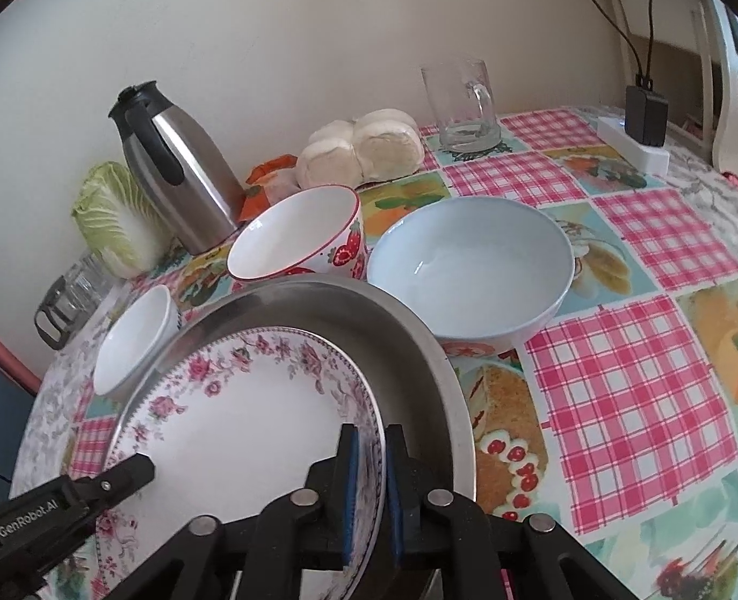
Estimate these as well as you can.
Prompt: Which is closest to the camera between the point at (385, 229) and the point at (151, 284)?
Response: I'd say the point at (385, 229).

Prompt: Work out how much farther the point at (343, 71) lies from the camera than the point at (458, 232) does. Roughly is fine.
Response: Roughly 235 mm farther from the camera.

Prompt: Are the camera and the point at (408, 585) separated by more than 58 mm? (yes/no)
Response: Yes

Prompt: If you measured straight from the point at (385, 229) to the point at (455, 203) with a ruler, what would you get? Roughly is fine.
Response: Around 103 mm, point to point.

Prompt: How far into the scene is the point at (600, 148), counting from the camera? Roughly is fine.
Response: It's roughly 308 mm from the lens.

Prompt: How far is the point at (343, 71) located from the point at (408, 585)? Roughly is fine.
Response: Roughly 594 mm in a straight line.

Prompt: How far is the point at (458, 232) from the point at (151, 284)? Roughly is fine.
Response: The distance is about 467 mm.

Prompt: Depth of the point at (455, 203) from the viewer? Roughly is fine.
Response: That's 207 mm.

